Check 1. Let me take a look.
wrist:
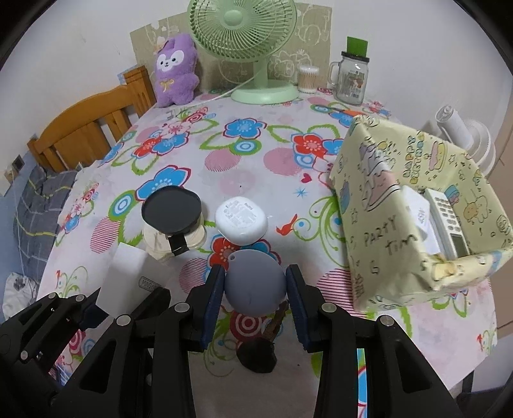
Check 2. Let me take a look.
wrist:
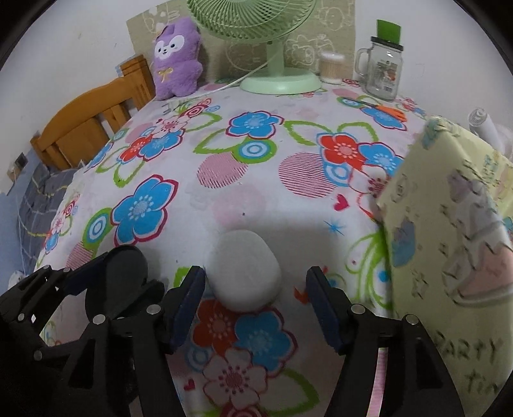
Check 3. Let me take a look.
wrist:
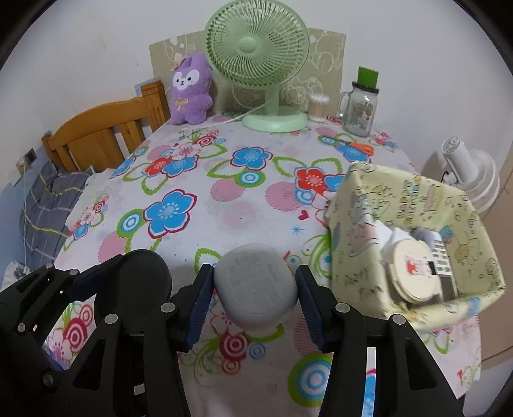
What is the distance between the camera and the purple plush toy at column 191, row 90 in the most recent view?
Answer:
~16.8 inches
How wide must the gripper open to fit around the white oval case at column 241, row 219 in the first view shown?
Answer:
~2.1 inches
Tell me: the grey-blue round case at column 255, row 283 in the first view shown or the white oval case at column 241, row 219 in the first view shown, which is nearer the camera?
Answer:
the grey-blue round case
